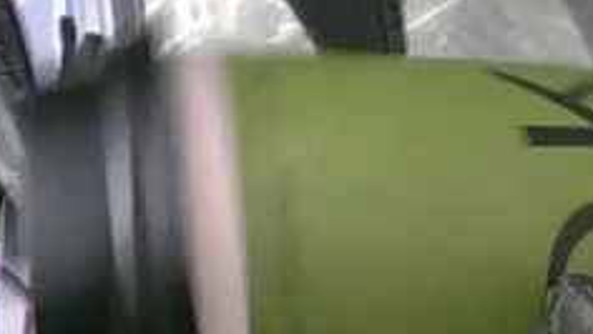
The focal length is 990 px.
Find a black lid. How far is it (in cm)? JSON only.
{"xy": [116, 327], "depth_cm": 13.6}
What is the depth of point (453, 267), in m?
0.145
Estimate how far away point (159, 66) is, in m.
0.151
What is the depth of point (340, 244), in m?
0.140
